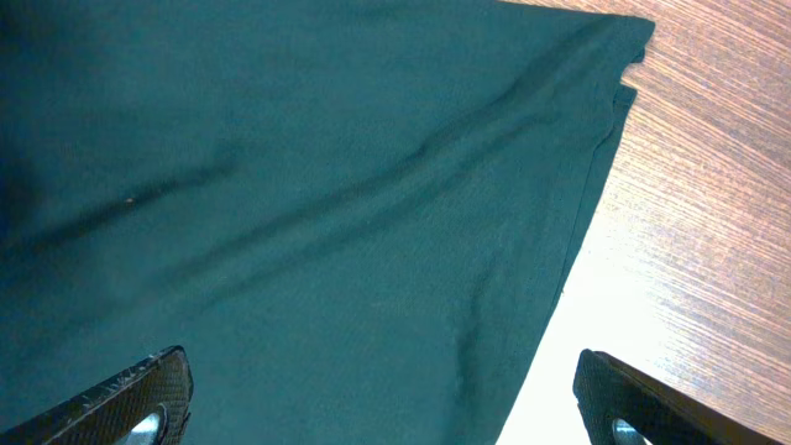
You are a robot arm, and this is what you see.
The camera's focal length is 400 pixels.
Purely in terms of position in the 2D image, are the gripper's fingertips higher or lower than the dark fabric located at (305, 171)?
lower

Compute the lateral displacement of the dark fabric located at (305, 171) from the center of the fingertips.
5.6 cm left

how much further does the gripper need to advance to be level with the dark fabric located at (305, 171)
approx. 17.5 cm

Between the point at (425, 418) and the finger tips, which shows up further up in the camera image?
the finger tips

